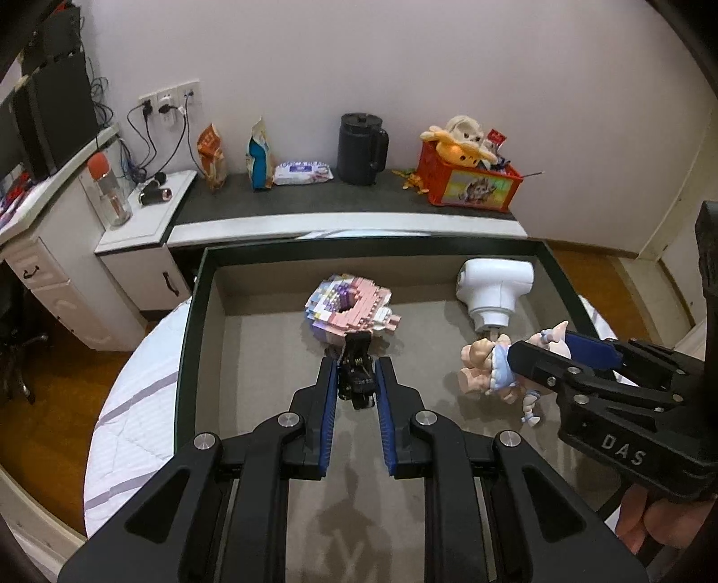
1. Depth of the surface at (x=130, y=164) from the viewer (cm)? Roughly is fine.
71
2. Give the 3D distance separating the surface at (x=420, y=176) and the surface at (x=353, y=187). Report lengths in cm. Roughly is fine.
26
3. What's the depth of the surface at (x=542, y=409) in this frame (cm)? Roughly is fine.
17
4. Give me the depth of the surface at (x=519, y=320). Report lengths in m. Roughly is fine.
0.22
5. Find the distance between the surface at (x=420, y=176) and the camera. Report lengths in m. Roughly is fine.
0.92
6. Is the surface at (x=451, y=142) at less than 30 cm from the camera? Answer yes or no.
No.
